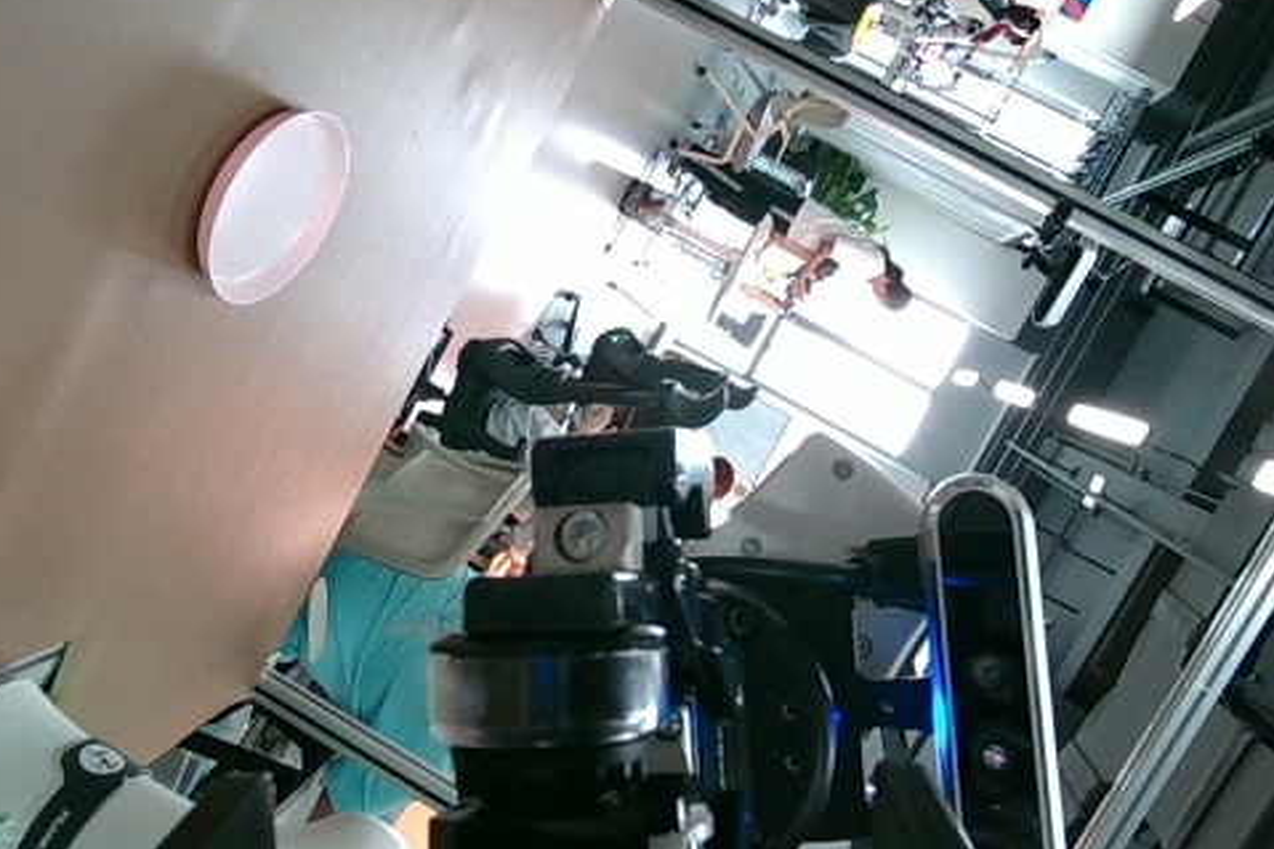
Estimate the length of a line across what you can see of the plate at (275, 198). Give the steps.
Physical size ≈ 17.6 cm
Opposite edges: (224, 299), (317, 113)
Size in the image = √((317 - 224)² + (299 - 113)²) = 208 px
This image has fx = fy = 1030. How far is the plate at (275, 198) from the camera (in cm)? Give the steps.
Distance = focal length × physical size / size in the image = 1030 × 17.6 / 208 = 87.2 cm
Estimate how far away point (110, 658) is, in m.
1.072
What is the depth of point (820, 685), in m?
0.277
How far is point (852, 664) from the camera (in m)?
0.285
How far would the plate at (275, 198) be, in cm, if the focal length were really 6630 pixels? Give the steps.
Distance = focal length × physical size / size in the image = 6630 × 17.6 / 208 = 561.0 cm
